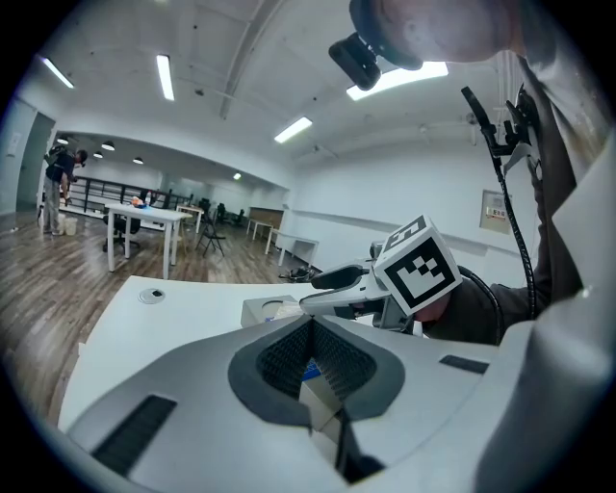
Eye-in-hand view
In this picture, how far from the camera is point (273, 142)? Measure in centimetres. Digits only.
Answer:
370
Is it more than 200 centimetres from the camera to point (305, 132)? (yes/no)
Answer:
Yes.
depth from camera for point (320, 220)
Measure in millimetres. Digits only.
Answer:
3761
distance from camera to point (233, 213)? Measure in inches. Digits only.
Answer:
210
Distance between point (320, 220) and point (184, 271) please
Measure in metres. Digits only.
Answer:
3.09
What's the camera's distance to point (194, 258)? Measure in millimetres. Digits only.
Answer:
2111
